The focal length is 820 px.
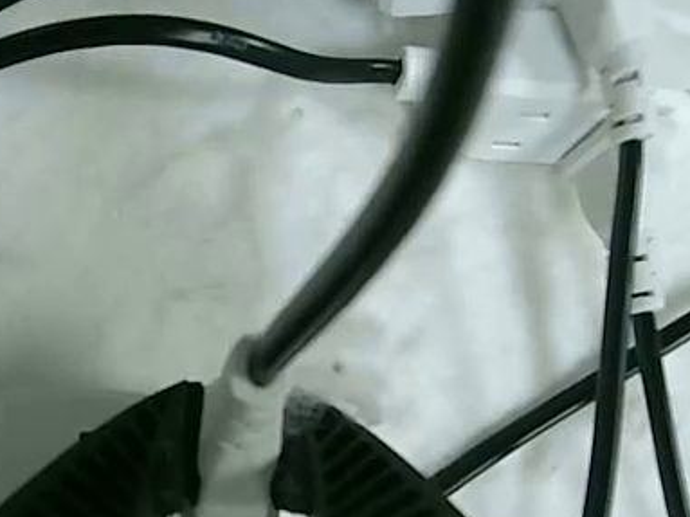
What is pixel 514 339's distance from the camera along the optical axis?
0.185 metres

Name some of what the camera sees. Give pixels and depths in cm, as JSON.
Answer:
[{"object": "white counter", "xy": [45, 236], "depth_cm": 16.2}, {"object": "white two-prong plug", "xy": [227, 512], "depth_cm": 12.6}]

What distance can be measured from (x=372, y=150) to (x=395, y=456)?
0.092m

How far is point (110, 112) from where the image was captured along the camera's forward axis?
6.89 inches

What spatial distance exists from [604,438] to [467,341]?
0.034 m

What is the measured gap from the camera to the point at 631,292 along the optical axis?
16.9 centimetres

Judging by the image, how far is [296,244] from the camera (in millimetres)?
178

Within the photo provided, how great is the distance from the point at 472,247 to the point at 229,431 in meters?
0.086

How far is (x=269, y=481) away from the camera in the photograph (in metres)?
0.126

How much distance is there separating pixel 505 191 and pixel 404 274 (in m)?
0.033

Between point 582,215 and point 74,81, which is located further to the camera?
point 582,215

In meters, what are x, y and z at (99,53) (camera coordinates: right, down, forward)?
(-0.054, -0.045, 0.178)

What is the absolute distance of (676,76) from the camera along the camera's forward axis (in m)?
0.211

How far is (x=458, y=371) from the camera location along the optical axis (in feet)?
0.586

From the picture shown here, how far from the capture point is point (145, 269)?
16.6 centimetres

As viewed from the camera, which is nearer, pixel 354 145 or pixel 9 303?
pixel 9 303

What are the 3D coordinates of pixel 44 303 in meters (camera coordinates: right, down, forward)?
(-0.060, 0.009, 0.157)
